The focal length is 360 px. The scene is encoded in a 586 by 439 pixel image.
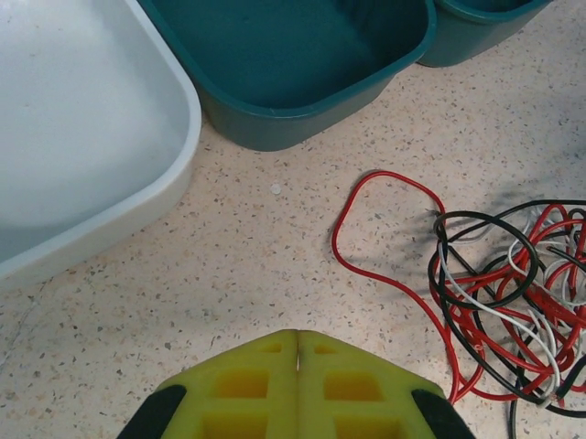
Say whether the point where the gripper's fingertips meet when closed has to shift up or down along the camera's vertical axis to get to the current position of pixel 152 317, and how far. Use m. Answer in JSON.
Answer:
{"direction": "down", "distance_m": 0.023}

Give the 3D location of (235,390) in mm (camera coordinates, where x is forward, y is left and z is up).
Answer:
(73, 12, -35)

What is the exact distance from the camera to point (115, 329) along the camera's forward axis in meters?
0.199

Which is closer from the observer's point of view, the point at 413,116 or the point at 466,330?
the point at 466,330

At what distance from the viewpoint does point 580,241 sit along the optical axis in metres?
0.254

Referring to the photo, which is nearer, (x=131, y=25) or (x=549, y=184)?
(x=131, y=25)

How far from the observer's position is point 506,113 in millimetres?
294

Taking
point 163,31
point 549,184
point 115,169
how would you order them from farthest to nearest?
point 549,184
point 115,169
point 163,31

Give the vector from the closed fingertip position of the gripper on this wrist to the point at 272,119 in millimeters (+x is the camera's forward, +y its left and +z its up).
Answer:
(89, 12, 85)

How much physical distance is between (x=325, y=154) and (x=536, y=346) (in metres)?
0.192

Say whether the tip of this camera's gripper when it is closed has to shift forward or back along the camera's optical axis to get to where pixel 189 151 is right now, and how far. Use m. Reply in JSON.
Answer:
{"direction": "forward", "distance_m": 0.076}

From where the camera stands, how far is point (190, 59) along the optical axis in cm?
18.2

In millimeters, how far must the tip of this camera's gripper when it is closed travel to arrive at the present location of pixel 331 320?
132

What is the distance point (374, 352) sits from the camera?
218mm

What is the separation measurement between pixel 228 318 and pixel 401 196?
0.145 metres

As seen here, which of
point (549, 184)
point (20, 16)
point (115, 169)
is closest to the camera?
point (115, 169)

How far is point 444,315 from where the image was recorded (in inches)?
8.70

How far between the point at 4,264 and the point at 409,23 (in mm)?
263

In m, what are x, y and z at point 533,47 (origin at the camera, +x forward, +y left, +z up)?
(0.324, -0.221, 0.158)

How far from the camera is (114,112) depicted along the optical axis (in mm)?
236

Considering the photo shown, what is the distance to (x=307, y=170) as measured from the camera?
0.815ft

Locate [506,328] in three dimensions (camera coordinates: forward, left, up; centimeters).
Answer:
(23.4, -14.2, -7.3)

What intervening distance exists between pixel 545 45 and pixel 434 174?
19.2 centimetres

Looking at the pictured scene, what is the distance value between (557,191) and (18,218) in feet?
1.235

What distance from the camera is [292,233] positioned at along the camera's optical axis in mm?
233

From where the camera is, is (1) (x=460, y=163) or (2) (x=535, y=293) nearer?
(2) (x=535, y=293)

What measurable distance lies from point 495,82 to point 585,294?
18.2cm
